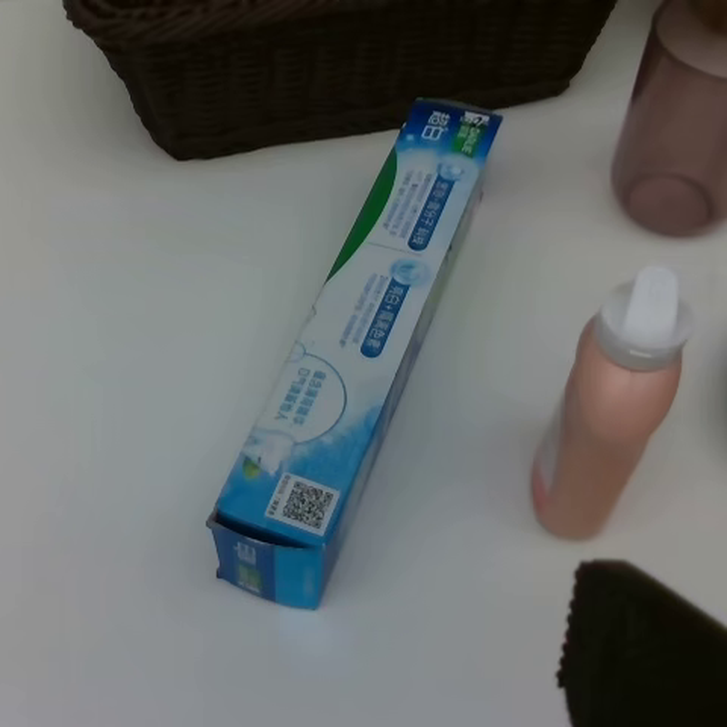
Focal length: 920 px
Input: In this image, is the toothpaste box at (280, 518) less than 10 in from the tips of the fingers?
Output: yep
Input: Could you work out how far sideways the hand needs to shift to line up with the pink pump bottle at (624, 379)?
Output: right: 4.5 in
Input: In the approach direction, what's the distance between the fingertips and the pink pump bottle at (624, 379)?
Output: approximately 6.5 in
